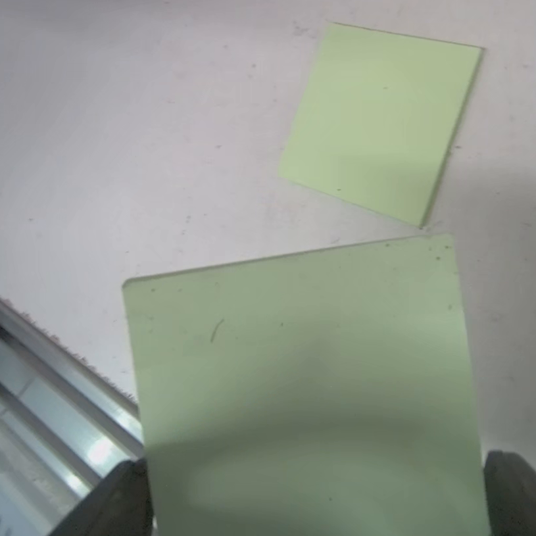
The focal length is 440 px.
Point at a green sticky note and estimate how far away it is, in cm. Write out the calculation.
Location: (302, 341)
Opposite edges: (147, 457), (475, 414)
Apparent span = sqrt((475 - 147)^2 + (457 - 414)^2) = 331 px
Real span ≈ 7.1 cm
Depth = focal length * real span / apparent span = 440 * 7.1 / 331 = 9.4 cm
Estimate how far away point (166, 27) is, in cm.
26.4
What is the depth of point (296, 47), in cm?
22.5
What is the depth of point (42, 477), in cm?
25.6
